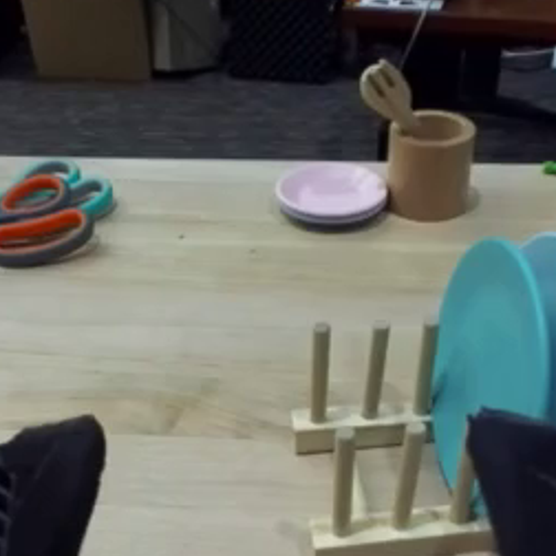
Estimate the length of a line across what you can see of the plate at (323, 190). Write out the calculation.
Physical span ~ 7.7 cm
Edges: (276, 190), (385, 190)
Apparent span = 385 - 276 = 109 px
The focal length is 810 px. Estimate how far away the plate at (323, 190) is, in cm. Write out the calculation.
Distance from the camera = focal length * physical span / apparent span = 810 * 7.7 / 109 = 57.2 cm
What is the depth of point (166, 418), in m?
0.42
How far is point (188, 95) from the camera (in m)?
2.96
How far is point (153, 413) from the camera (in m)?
0.42
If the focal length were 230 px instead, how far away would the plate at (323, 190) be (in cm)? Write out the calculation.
Distance from the camera = focal length * physical span / apparent span = 230 * 7.7 / 109 = 16.2 cm
